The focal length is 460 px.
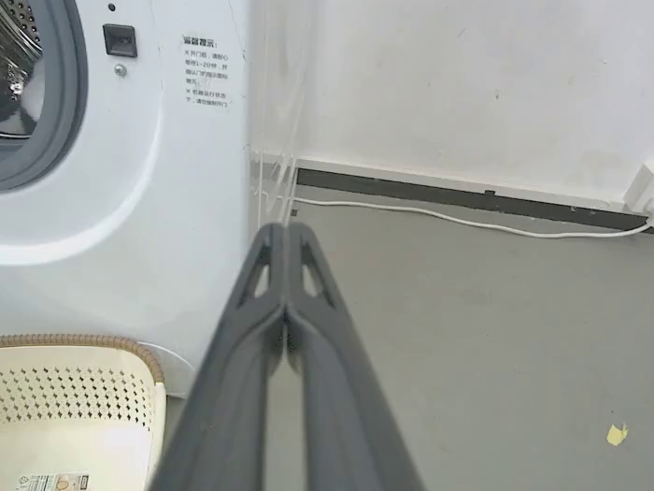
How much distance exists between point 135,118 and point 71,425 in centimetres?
42.8

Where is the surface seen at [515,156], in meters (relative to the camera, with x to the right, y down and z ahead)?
(0.358, -0.173, 0.906)

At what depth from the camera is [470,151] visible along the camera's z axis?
0.904 m

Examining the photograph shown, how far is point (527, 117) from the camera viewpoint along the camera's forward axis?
85.3 cm

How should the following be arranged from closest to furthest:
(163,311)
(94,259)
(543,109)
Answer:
(94,259) → (163,311) → (543,109)

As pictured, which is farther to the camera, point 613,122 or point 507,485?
point 613,122

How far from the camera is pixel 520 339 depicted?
768 mm

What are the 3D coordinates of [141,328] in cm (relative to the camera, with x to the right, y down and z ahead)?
(-20.4, 9.1, 48.8)

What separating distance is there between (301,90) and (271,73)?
39.6cm

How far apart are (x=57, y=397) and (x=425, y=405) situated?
48.2cm

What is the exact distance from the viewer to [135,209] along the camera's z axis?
0.374 metres

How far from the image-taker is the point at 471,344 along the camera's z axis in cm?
75.0

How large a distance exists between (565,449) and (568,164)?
519 mm

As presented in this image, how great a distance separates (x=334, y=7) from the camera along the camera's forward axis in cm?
74.5

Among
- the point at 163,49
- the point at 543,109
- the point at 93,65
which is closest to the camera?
the point at 163,49

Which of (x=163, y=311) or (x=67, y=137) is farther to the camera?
(x=163, y=311)

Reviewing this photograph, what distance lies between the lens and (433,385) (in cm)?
69.0

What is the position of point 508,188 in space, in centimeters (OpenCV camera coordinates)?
(35.7, -11.6, 94.2)

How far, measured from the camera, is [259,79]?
317 mm

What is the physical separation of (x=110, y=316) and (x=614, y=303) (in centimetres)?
82.1

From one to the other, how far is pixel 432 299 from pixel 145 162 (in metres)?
0.575

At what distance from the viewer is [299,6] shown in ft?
1.646

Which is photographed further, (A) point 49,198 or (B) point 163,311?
(B) point 163,311
